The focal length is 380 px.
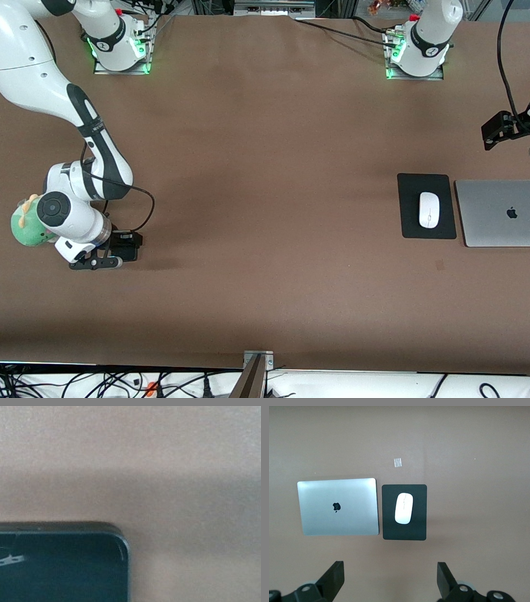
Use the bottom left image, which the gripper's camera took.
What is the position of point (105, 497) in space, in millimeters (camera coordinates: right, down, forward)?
(-10, -3, 148)

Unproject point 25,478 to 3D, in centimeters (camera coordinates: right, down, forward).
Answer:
(-4.1, -1.0, 14.3)

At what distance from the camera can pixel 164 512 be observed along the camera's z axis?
0.498ft

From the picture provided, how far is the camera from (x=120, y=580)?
0.446 feet

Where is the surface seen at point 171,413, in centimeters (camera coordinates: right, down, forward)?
(1.6, -3.5, 14.7)

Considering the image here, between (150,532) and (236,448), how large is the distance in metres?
0.047

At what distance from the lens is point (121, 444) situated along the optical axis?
146mm

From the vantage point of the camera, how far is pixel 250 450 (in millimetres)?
153

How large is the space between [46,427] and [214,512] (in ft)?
0.245

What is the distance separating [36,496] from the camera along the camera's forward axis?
0.144 metres

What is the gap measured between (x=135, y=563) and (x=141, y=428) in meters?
0.054

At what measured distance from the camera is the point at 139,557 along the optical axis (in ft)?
0.502

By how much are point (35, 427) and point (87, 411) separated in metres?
0.021

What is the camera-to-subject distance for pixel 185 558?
0.155 m

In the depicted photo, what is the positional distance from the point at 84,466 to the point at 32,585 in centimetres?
4.9

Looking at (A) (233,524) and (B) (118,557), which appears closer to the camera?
(B) (118,557)

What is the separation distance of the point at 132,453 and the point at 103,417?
0.018 meters

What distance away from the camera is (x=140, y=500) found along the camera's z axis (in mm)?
150

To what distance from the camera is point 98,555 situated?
13.4 cm
